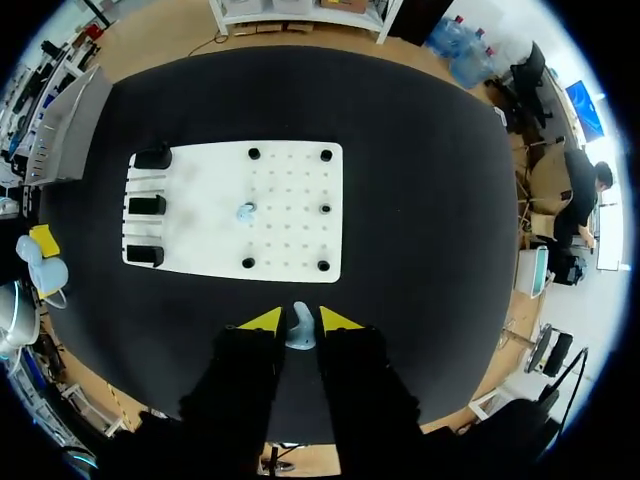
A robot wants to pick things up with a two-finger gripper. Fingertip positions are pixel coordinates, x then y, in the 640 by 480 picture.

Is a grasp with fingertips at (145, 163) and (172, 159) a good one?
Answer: No

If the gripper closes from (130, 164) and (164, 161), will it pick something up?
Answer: No

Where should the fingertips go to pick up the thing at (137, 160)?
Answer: [[159, 181], [166, 141]]

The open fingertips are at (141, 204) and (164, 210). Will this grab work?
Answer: No

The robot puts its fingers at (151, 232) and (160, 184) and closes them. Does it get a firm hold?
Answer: Yes

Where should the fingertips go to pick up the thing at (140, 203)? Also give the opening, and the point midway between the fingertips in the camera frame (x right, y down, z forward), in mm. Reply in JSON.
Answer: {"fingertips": [[151, 224], [154, 190]], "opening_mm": 43, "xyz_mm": [-192, -32, 210]}

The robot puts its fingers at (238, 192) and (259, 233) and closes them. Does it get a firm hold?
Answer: Yes

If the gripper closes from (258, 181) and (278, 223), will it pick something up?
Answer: No

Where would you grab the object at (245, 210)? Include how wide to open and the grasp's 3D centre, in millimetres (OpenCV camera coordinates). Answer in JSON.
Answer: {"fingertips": [[233, 211], [263, 212]], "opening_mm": 32, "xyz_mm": [-63, -22, 218]}

